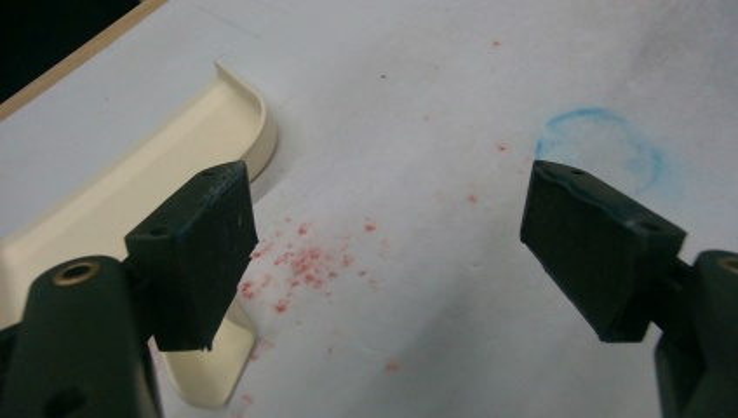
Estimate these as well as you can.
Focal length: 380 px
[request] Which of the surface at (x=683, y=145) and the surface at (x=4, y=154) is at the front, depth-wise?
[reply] The surface at (x=683, y=145).
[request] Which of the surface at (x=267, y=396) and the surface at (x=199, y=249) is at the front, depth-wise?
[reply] The surface at (x=199, y=249).
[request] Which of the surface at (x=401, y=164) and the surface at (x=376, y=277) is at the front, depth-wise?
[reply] The surface at (x=376, y=277).
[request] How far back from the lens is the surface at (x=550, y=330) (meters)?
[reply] Around 0.126 m.
